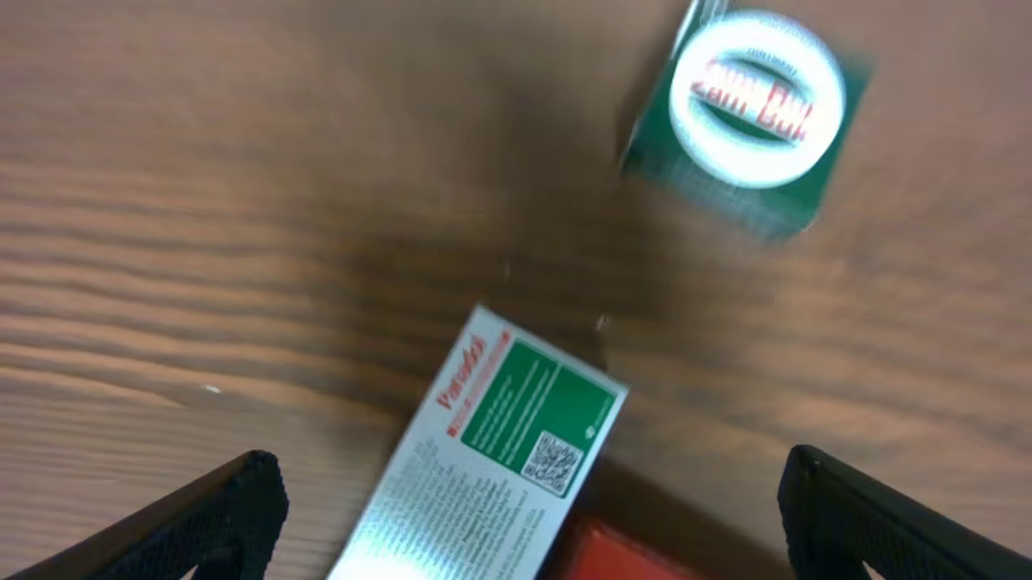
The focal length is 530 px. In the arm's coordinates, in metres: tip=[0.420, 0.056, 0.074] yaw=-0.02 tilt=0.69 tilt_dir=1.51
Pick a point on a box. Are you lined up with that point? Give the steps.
Box: pixel (495, 451)
Going straight down, the gripper lands at: (509, 454)
Gap right in the image ≈ -0.003 m
Gap up in the image ≈ 0.001 m
Image right, in the arm's axes = (cos(yaw), sin(yaw)) = (cos(-0.02), sin(-0.02)) = (1.000, -0.020)
Image up, in the arm's axes = (-sin(yaw), cos(yaw)) = (0.020, 1.000)
Move = gap right × image right + gap up × image up = -0.003 × (1.000, -0.020) + 0.001 × (0.020, 1.000) = (-0.003, 0.001) m
Target = tip + move = (0.420, 0.056) + (-0.003, 0.001) = (0.417, 0.057) m
Distance to move = √((-0.003)² + 0.001²) = 0.003 m
Lined up (within 0.02 m)? 0.003 < 0.02, so yes
